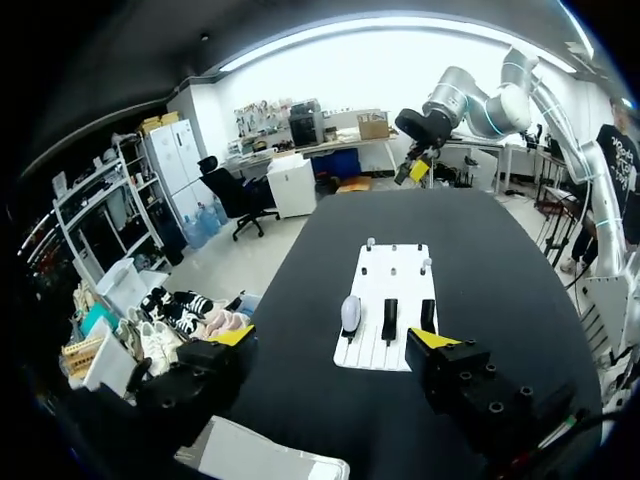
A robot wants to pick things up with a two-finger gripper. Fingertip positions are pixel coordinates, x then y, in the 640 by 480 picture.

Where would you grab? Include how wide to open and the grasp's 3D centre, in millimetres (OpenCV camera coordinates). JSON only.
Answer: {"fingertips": [[377, 326], [402, 326]], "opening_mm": 41, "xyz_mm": [87, 117, 309]}

